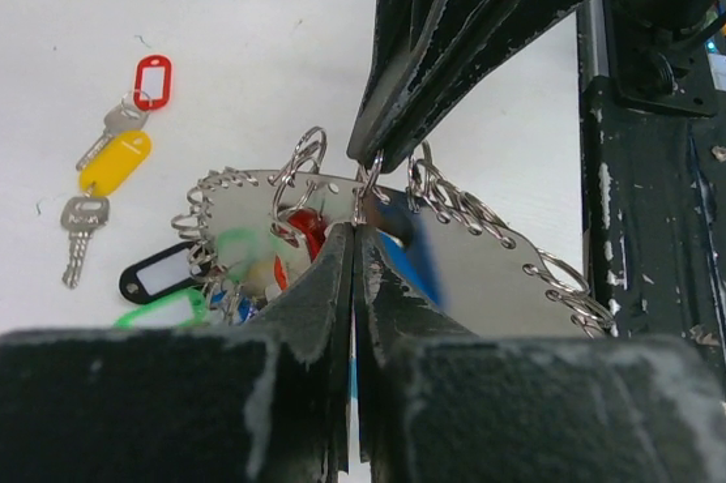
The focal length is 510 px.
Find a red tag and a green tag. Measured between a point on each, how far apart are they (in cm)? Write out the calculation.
Red tag: at (152, 88), depth ≈ 33.3 cm
Green tag: at (180, 307), depth ≈ 25.8 cm
Difference across the image ≈ 13.2 cm
Depth difference = 33.3 - 25.8 = 7.5 cm
Straight-line distance = √(difference across the image² + depth difference²) = √(13.2² + 7.5²) = 15.2 cm
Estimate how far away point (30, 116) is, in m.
0.317
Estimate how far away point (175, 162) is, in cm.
30.5
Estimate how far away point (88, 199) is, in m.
0.287
